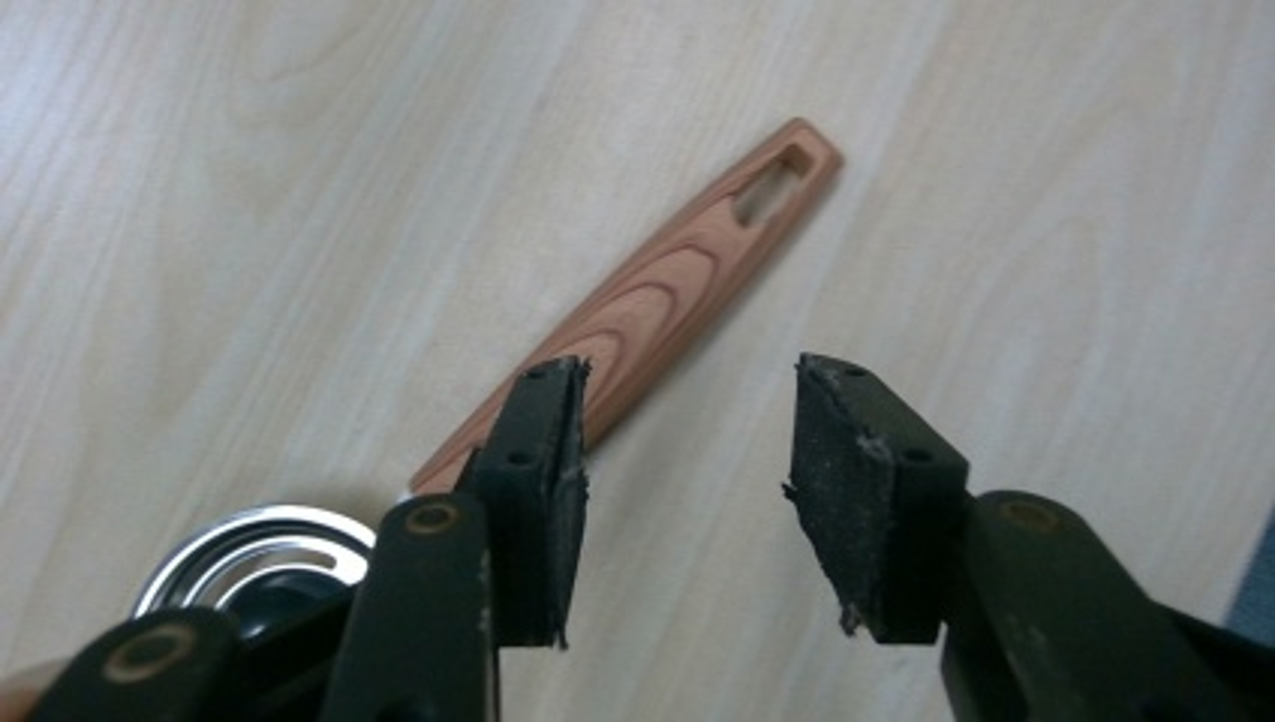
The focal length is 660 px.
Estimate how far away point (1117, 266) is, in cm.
15.0
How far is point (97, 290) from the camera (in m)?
0.165
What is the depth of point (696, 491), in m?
0.154
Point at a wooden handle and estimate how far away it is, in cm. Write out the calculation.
Location: (639, 320)
Edges: (595, 291), (669, 366)
Apparent span = √((669 − 595)² + (366 − 291)²) = 105 px
True span ≈ 2.5 cm
Distance from the camera = focal length × true span / apparent span = 660 × 2.5 / 105 = 15.7 cm
